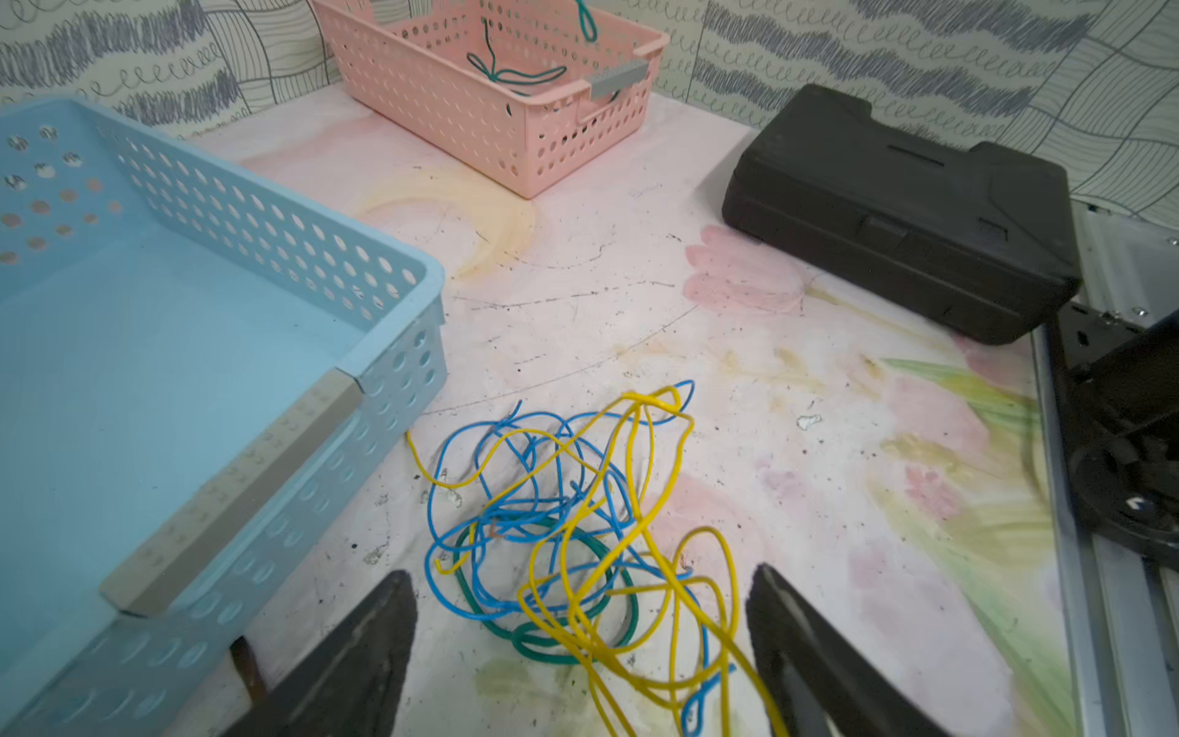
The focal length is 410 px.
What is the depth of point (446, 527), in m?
0.204
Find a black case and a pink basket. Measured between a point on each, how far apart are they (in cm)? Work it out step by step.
Black case: at (935, 223), depth ~ 28.4 cm
Pink basket: at (525, 136), depth ~ 32.0 cm
Gap across the image ~ 29.5 cm
Depth gap = 32.0 - 28.4 = 3.6 cm
Total distance = sqrt(gap across the image**2 + depth gap**2) = sqrt(29.5**2 + 3.6**2) = 29.7 cm
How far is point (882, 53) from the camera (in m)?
0.454
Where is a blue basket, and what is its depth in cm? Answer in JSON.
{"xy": [223, 364], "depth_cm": 24.2}
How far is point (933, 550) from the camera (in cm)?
21.6
